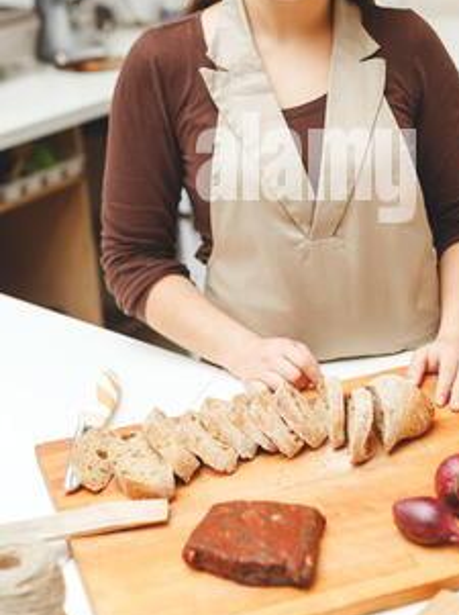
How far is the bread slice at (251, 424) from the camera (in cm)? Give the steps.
Endpoints: (238, 394), (269, 453)
Actual size: about 7.2 cm
Size in pixels = sqrt((269 - 238)^2 + (453 - 394)^2) = 67 px
Focal length: about 1070 px
Depth = focal length * actual size / size in pixels = 1070 * 7.2 / 67 = 115.0 cm
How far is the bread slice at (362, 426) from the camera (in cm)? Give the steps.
Endpoints: (359, 387), (361, 464)
Actual size: about 7.8 cm
Size in pixels = sqrt((361 - 359)^2 + (464 - 387)^2) = 77 px
Depth = focal length * actual size / size in pixels = 1070 * 7.8 / 77 = 108.4 cm
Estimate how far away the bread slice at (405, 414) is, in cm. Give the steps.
Endpoints: (377, 377), (395, 449)
Actual size: about 7.7 cm
Size in pixels = sqrt((395 - 377)^2 + (449 - 377)^2) = 74 px
Depth = focal length * actual size / size in pixels = 1070 * 7.7 / 74 = 111.3 cm
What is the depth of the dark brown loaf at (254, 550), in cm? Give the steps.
Endpoints: (189, 535), (320, 551)
Actual size: about 11.3 cm
Size in pixels = sqrt((320 - 189)^2 + (551 - 535)^2) = 132 px
Depth = focal length * actual size / size in pixels = 1070 * 11.3 / 132 = 91.6 cm
